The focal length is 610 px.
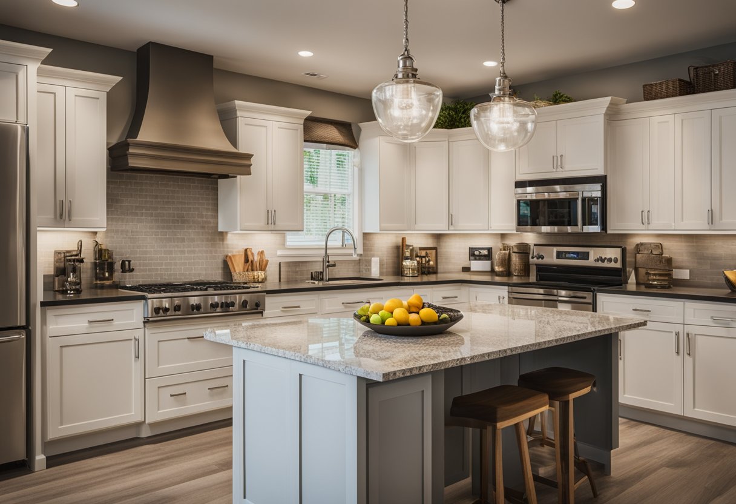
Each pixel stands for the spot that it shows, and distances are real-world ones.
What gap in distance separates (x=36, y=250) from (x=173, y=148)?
3.84 feet

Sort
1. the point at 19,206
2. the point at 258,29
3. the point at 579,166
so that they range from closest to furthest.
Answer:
the point at 19,206, the point at 258,29, the point at 579,166

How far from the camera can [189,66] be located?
4.65m

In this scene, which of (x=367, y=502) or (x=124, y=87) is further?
(x=124, y=87)

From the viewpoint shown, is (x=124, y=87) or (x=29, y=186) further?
(x=124, y=87)

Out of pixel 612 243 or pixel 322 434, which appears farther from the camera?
pixel 612 243

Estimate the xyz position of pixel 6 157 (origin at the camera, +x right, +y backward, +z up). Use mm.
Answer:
(-2107, -3531, 549)

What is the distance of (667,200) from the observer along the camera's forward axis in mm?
4707

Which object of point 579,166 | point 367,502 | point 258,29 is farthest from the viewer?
point 579,166

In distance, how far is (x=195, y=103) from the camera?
4656 millimetres

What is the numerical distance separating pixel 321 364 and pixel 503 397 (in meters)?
0.95

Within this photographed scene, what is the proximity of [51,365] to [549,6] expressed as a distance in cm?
384

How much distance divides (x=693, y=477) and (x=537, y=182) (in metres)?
2.77

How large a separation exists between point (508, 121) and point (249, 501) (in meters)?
2.16

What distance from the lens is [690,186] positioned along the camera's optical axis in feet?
15.1

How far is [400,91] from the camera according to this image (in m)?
2.51

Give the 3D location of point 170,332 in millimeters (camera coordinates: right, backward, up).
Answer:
(-1362, -4172, -553)

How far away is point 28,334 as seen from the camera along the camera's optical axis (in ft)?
11.8

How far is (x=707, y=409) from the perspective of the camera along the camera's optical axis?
4.14m

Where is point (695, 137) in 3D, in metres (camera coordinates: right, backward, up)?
(2.46, -4.55, 0.86)

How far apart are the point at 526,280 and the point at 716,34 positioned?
8.08ft

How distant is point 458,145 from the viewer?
6035 mm

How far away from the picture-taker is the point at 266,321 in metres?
3.12
